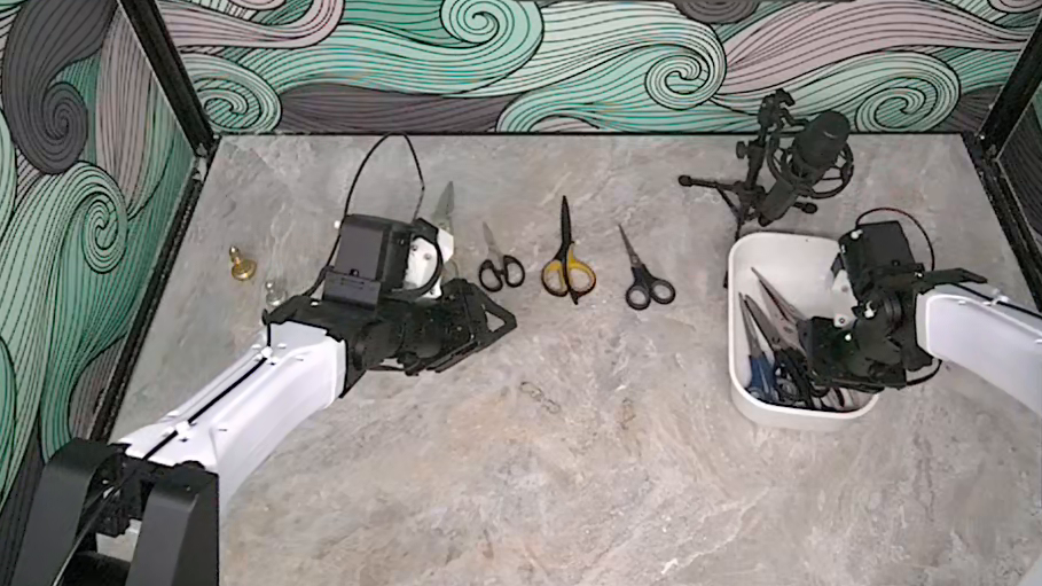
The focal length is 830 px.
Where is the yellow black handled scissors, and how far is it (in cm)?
(566, 271), 107.0 cm
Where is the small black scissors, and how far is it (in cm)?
(495, 270), 108.7 cm
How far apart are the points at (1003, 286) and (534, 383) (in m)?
0.617
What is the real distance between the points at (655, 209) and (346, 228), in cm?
55.0
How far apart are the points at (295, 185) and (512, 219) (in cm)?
32.1
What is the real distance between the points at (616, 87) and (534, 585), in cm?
68.1
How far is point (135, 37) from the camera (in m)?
1.101
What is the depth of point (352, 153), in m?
1.219
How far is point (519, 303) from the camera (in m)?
1.051
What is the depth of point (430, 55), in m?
1.180
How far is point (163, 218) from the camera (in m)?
1.180
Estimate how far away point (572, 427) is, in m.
0.947
